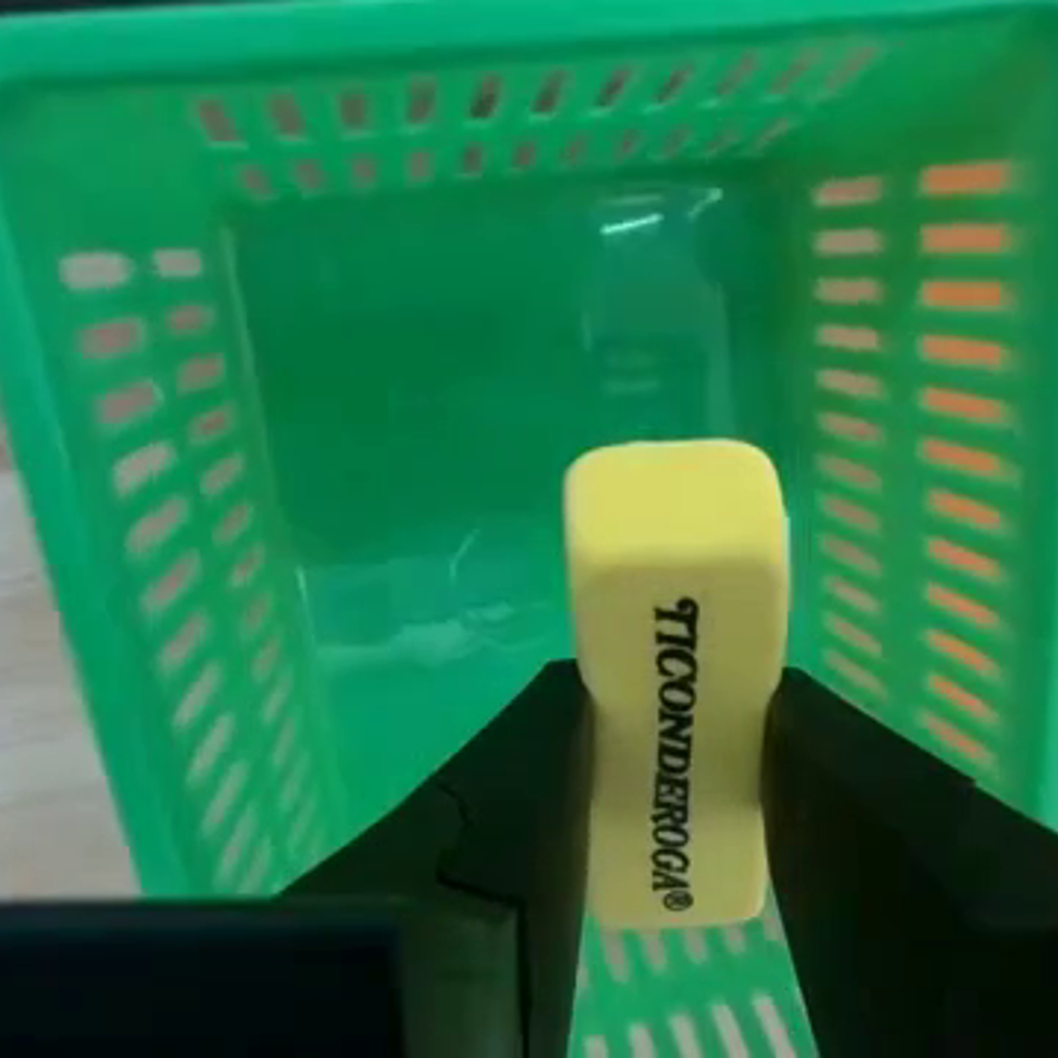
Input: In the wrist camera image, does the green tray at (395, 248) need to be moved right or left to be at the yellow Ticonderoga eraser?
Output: right
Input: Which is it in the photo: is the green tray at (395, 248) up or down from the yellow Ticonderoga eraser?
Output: up
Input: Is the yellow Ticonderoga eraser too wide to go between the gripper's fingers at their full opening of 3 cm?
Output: no
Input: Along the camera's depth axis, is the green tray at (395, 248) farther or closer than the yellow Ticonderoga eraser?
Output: farther
